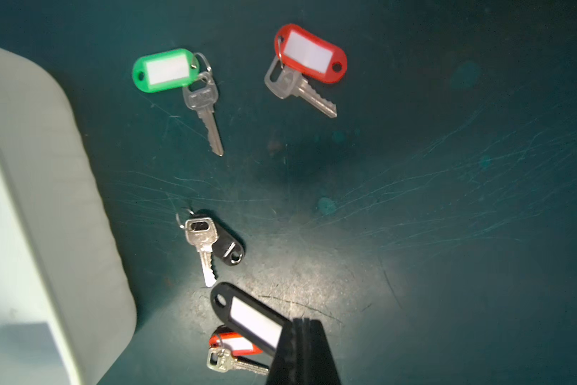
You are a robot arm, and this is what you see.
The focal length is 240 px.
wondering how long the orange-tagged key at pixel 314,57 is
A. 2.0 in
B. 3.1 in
A

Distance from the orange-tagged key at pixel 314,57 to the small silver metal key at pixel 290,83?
0.9 in.

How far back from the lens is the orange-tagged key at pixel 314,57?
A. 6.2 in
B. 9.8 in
A

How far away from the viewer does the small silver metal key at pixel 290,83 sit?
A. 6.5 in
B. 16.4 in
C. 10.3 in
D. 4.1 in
A

